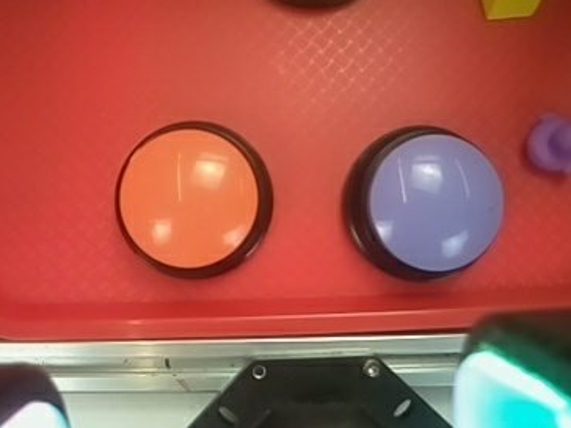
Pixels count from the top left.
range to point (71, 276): 29.6 centimetres
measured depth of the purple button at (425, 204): 26.7 centimetres
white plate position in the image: no white plate visible
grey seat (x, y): not in view
